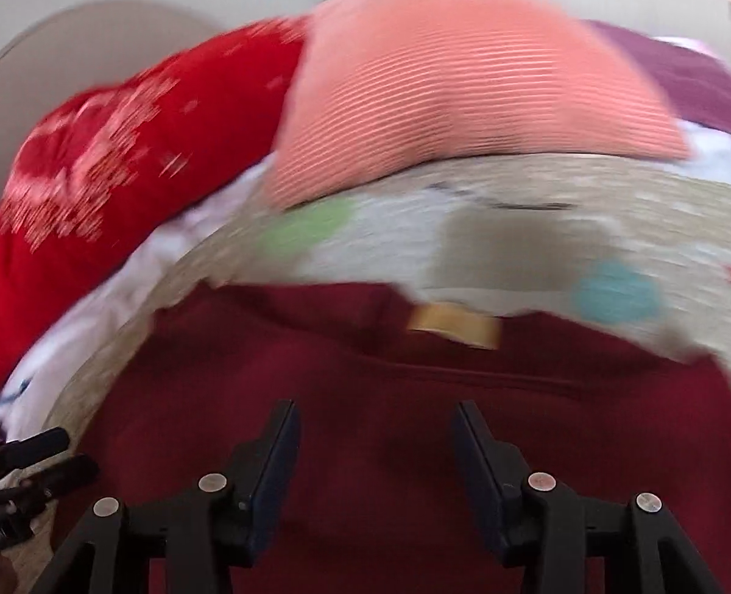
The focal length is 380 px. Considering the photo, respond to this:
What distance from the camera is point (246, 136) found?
1.474ft

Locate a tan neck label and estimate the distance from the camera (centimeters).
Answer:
[452,325], 20.3 centimeters

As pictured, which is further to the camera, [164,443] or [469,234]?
[469,234]

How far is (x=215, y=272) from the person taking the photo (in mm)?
333

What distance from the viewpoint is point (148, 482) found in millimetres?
158

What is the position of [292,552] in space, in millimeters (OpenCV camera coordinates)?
(-29, 102, 123)

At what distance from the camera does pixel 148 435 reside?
0.584ft

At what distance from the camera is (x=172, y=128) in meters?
0.390

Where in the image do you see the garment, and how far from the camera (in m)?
(428, 492), 0.132 m

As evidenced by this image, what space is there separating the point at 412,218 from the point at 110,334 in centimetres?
31.7

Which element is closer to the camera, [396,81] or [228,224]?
[396,81]

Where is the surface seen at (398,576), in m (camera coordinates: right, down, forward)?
(0.012, 0.102, 0.110)

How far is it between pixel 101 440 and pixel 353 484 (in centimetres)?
17.1

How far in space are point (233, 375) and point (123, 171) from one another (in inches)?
13.24

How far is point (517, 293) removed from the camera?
20.9 centimetres

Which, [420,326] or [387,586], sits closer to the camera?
[387,586]

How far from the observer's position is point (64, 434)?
0.669 feet

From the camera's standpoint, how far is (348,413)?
0.165 meters

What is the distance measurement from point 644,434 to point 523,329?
0.088 metres

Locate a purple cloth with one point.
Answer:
(690,78)
